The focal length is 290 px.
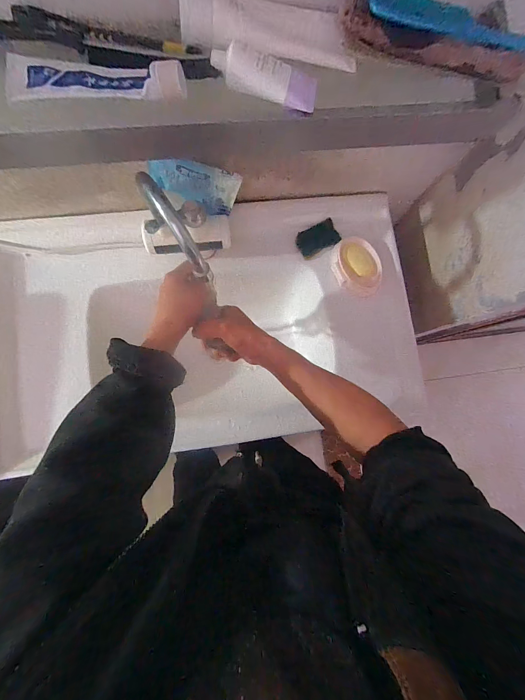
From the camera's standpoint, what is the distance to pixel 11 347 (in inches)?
21.12

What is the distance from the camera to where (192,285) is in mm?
415

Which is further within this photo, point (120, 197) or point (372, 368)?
point (372, 368)

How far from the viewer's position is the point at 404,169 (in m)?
0.71

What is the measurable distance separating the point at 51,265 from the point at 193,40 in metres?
0.47

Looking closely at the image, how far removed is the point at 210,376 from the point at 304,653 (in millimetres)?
445

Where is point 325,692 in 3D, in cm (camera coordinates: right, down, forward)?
(5.6, 30.1, 25.1)

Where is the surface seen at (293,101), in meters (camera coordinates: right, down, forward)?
(0.029, -0.228, 0.271)

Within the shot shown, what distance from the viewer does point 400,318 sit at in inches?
23.08

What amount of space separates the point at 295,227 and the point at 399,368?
1.174ft

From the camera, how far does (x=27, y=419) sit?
52.4 centimetres

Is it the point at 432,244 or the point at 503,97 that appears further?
the point at 432,244

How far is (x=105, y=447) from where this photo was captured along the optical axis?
0.30m

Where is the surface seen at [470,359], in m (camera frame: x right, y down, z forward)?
(0.942, 0.043, 1.309)

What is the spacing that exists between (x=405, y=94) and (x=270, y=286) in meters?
0.36

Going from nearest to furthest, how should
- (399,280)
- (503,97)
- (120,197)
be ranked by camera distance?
(503,97) < (120,197) < (399,280)

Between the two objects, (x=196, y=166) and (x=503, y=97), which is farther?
(x=196, y=166)

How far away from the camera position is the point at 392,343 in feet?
1.94

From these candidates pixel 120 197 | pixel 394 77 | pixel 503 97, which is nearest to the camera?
pixel 503 97

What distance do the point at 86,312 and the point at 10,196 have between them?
8.35 inches

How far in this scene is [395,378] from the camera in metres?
0.58

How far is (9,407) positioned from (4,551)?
38.7 centimetres

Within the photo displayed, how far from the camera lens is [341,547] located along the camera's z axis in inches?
12.96
